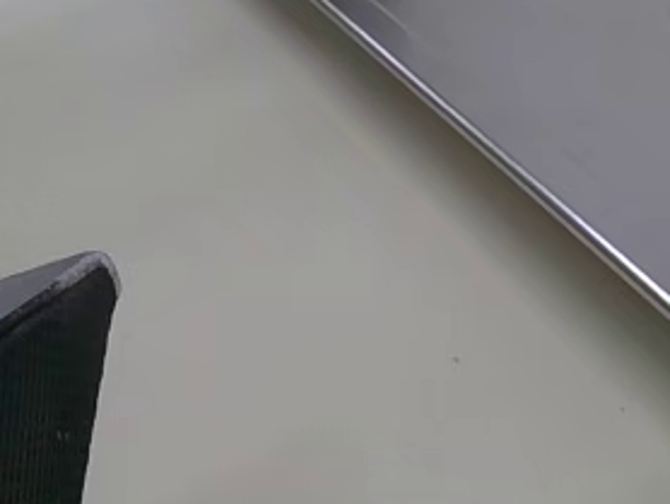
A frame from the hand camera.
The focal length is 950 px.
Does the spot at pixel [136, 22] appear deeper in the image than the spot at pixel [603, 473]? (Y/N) Y
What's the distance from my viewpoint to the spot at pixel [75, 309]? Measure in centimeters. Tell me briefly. Measured from the camera, the spot at pixel [75, 309] is 9.1 cm away.
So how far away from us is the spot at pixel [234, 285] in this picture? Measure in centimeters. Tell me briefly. The range from the camera to the spot at pixel [234, 285] is 20.0 cm.
